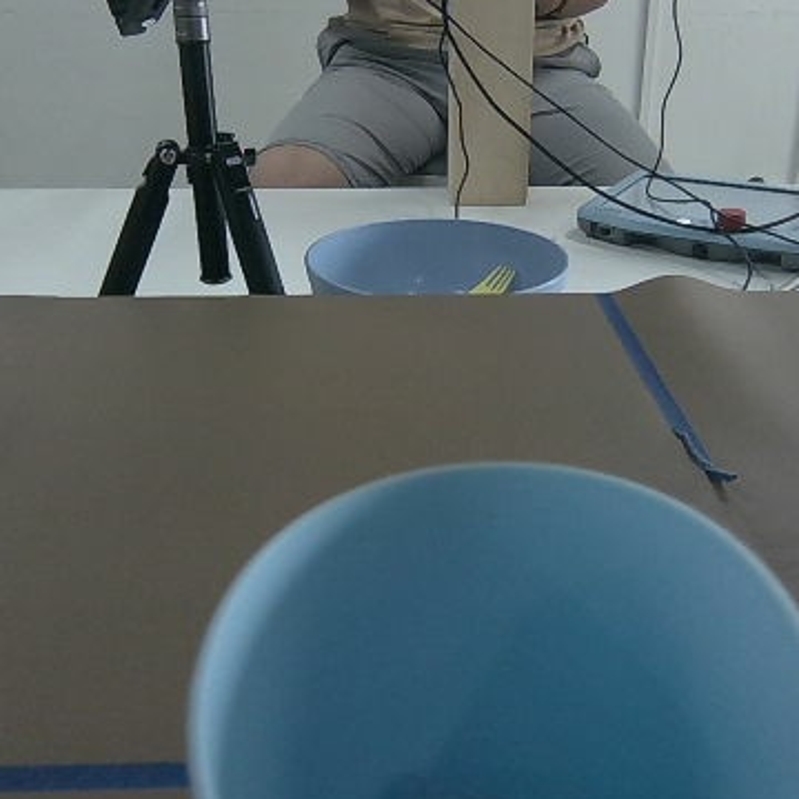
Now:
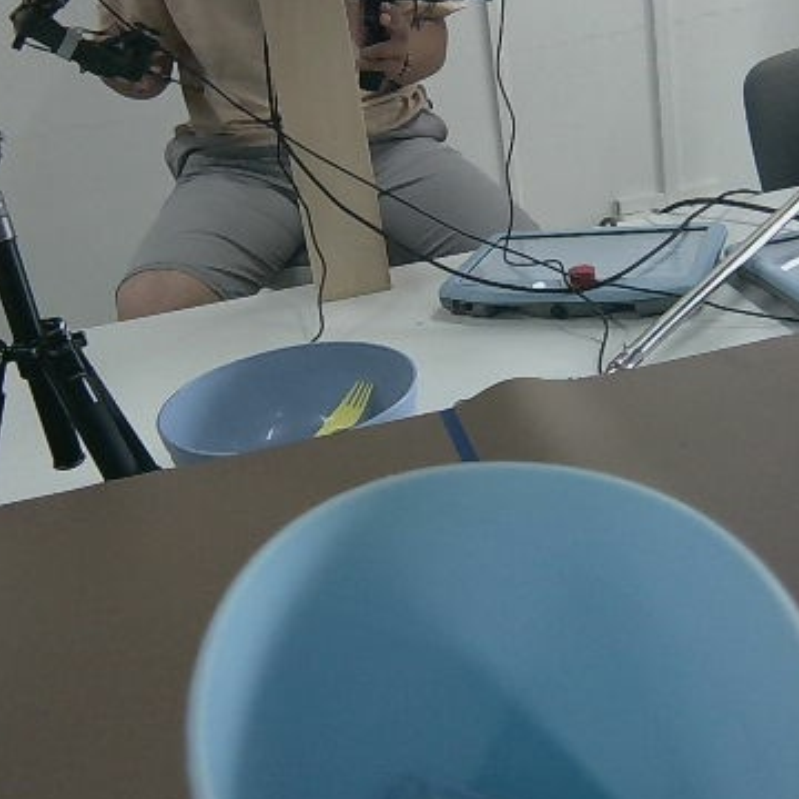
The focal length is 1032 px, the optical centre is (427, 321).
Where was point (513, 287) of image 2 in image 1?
[658, 218]
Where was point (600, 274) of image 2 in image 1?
[751, 220]
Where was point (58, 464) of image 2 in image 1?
[205, 277]
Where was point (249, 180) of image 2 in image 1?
[396, 79]
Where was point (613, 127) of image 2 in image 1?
[755, 109]
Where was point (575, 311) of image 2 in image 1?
[717, 254]
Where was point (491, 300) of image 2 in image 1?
[632, 228]
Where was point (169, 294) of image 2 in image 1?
[304, 171]
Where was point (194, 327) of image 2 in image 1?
[325, 204]
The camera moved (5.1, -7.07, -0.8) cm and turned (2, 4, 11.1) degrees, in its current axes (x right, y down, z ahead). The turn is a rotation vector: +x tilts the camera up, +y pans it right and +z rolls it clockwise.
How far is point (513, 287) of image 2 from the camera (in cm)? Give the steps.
Same point in image 1: (658, 218)
Lens distortion: small
With the camera's turn undone = (658, 218) rotated by (-2, -4, -11.1) degrees = (563, 220)
Shift in y = 220 - 287 = -67 px
Pixels from centre = 220 - 321 = -101 px
Depth = (focal length * move down - pixels from centre * move ahead) / shift = (1032 * (-7.07) - (-101) * (-0.8)) / (-67) = (-7296.24 - 80.8) / (-67) = -7377.04 / (-67) = 110.1 cm
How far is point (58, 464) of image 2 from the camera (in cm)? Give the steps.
Same point in image 1: (205, 277)
Lens distortion: small
With the camera's turn undone = (205, 277) rotated by (-2, -4, -11.1) degrees = (128, 364)
Shift in y = 364 - 464 = -100 px
Pixels from centre = 364 - 321 = 43 px
Depth = (focal length * move down - pixels from centre * move ahead) / shift = (1032 * (-7.07) - 43 * (-0.8)) / (-100) = (-7296.24 - (-34.4)) / (-100) = -7261.84 / (-100) = 72.6 cm
